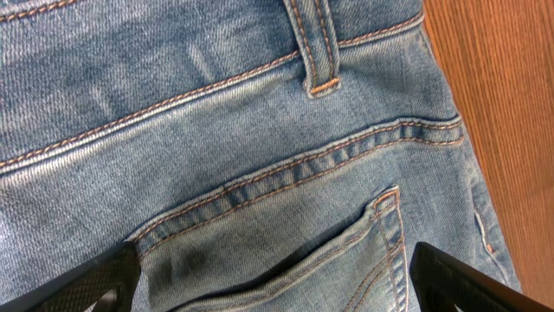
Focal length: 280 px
the surface at (192, 216) distance from lens ... 119 mm.
the surface at (189, 251) observed depth ... 121 mm.
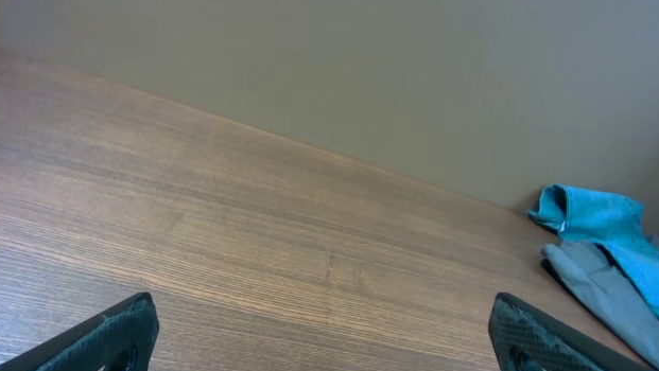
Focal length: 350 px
the surface at (394, 30) distance from lens ... 526 mm.
the surface at (311, 125) observed depth ... 601 mm.
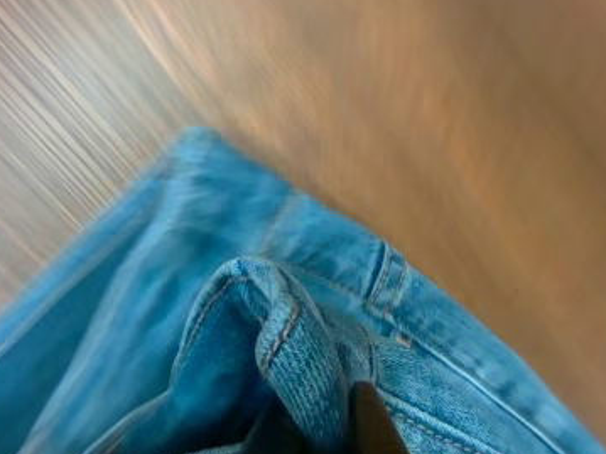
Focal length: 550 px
the surface at (34, 291) distance from lens ... 169 mm.
the surface at (39, 142) observed depth ... 168 mm.
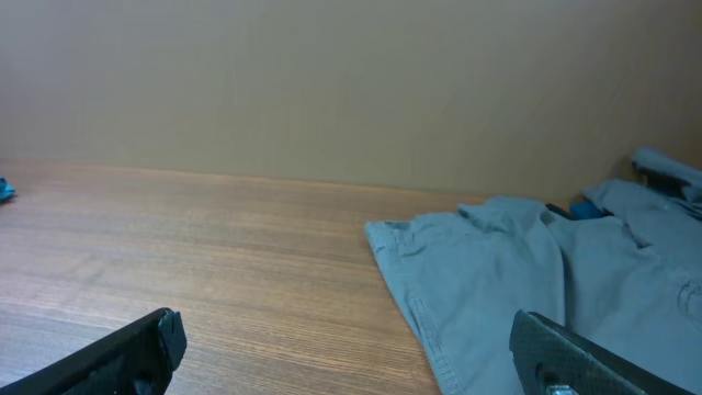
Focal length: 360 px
the surface at (18, 281) distance from lens ... 398 mm.
the surface at (299, 249) observed depth ... 456 mm.
